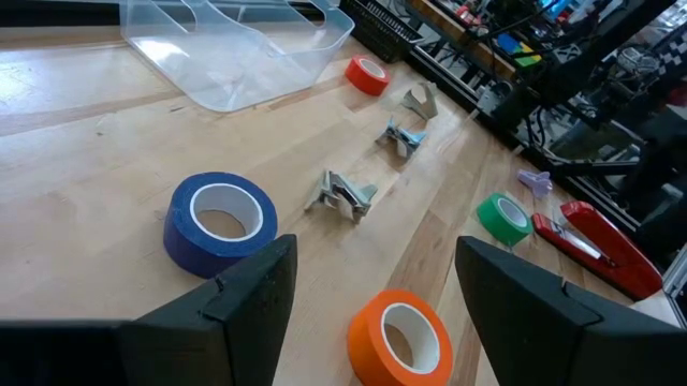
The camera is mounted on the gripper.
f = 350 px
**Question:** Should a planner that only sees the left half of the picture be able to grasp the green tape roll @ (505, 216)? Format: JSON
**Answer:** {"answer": "no"}

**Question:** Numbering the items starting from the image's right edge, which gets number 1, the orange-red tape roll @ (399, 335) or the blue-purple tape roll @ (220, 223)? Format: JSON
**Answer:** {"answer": "the orange-red tape roll"}

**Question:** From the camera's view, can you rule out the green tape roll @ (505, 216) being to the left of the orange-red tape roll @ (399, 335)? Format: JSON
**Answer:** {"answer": "yes"}

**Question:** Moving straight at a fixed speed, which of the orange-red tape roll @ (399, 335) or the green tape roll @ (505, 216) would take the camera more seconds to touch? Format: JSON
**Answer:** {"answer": "the green tape roll"}

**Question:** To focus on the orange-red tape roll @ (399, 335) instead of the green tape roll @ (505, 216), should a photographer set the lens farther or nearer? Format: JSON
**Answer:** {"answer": "nearer"}

